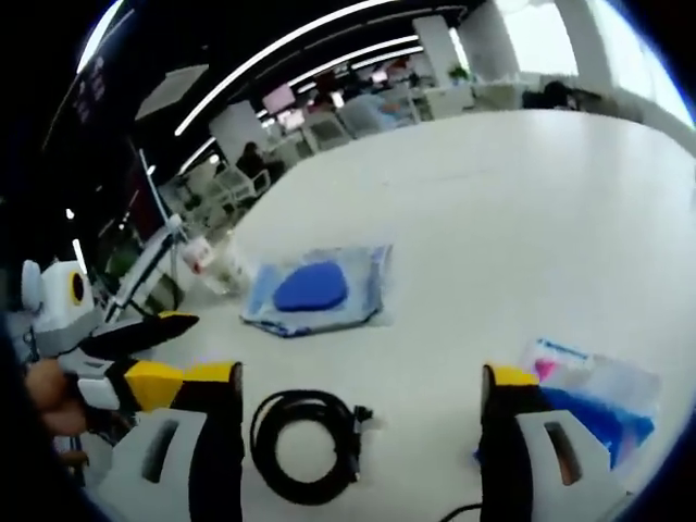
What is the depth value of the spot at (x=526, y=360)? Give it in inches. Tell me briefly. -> The spot at (x=526, y=360) is at a depth of 5.3 in.
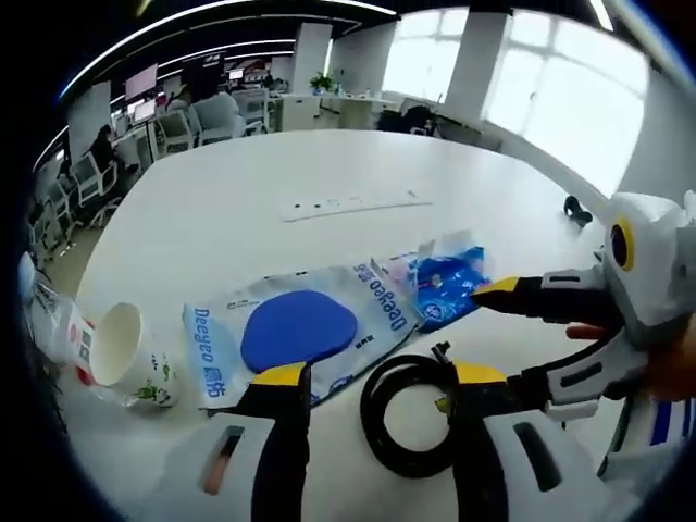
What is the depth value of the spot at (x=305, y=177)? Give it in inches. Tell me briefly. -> The spot at (x=305, y=177) is at a depth of 17.2 in.
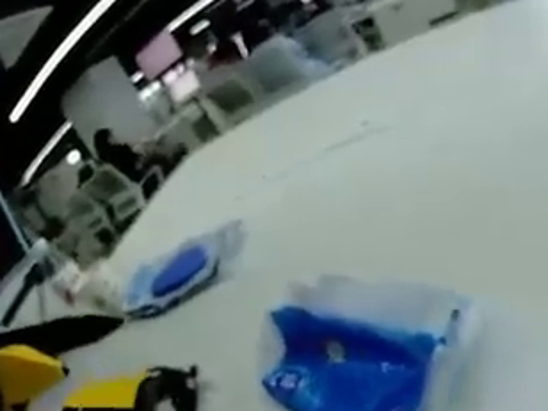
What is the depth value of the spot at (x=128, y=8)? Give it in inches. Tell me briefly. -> The spot at (x=128, y=8) is at a depth of 186.2 in.
